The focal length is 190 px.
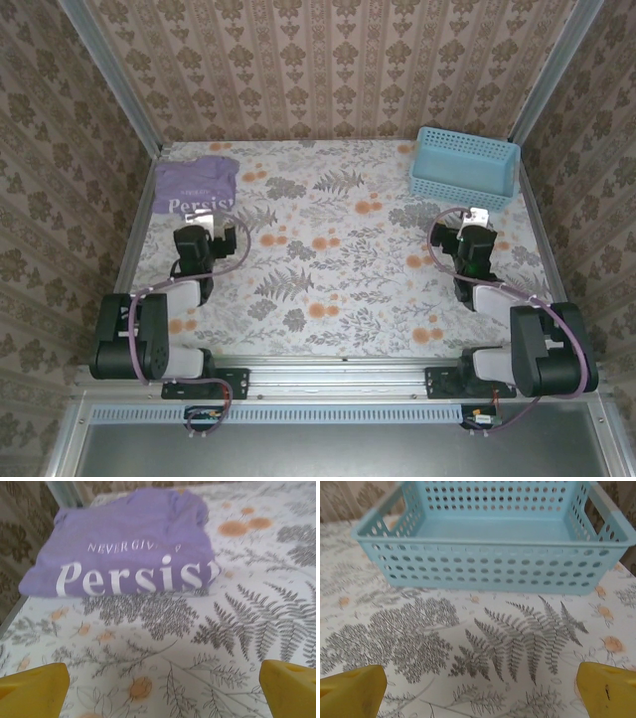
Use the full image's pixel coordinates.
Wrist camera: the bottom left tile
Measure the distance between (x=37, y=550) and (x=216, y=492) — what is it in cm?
36.2

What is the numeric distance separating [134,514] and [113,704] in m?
0.226

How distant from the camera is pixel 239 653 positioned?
0.175m

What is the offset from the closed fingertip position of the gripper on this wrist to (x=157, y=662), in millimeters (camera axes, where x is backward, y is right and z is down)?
(-87, -4, 25)

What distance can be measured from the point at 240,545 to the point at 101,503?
0.299m

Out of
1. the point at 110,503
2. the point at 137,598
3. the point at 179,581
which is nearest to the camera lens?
the point at 179,581

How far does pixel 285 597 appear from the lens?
0.202 m

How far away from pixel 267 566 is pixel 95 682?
0.230m

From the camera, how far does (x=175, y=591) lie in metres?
0.228

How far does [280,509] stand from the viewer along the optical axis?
296 millimetres

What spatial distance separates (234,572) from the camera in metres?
0.234

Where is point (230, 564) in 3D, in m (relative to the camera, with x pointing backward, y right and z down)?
(-0.242, 0.090, -0.044)

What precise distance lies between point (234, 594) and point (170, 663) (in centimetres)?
10.4

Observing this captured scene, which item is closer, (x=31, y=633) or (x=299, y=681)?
(x=299, y=681)

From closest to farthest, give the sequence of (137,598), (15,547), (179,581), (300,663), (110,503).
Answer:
(300,663), (179,581), (137,598), (110,503), (15,547)

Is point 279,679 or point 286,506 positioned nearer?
point 279,679

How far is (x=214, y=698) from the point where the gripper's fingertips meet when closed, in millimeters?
89

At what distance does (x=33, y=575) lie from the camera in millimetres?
237

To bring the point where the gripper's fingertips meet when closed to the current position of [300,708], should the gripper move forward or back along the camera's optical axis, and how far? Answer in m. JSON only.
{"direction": "back", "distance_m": 0.026}

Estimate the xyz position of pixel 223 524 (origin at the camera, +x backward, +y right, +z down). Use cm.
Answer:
(-29.6, 9.9, -11.7)

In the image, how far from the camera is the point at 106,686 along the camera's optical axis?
6.86 inches

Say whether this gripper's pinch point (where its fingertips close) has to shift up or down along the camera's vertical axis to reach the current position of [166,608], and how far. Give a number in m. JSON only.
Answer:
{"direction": "up", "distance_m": 0.024}

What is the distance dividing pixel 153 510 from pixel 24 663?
0.241 meters

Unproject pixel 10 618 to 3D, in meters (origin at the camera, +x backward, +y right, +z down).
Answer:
(-0.244, -0.192, 0.025)

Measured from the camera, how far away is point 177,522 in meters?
0.243

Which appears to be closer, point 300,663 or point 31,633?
point 300,663

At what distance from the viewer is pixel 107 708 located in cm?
16.3
